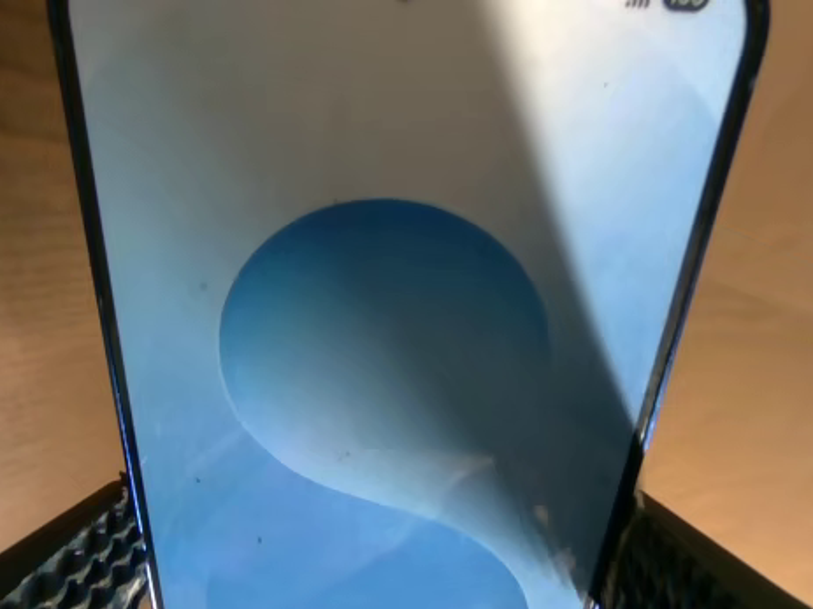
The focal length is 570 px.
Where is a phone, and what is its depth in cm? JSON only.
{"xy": [401, 181], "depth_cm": 6.9}
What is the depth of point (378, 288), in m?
0.075
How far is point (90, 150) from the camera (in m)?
0.069
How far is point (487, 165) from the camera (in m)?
0.068
